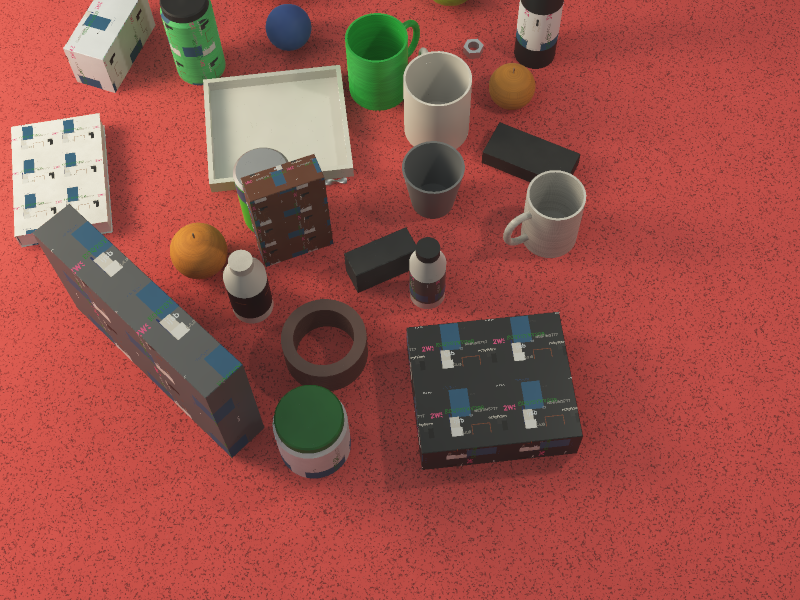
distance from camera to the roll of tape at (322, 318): 1.44 m
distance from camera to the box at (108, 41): 1.58 m
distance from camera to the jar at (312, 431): 1.29 m
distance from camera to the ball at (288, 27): 1.61 m
